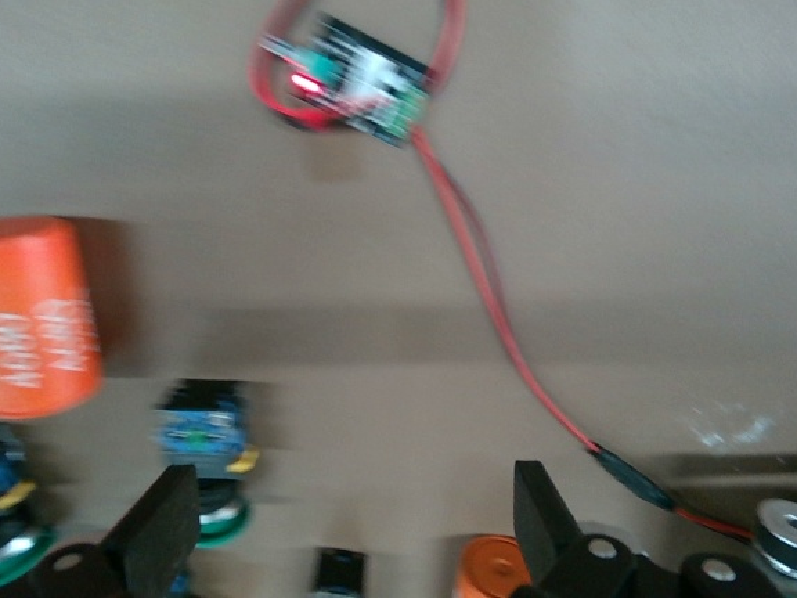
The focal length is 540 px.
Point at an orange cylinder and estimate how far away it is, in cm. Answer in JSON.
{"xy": [21, 320], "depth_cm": 22.4}
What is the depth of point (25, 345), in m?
0.227
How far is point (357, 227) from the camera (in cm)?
24.5
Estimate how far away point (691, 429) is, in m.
0.278
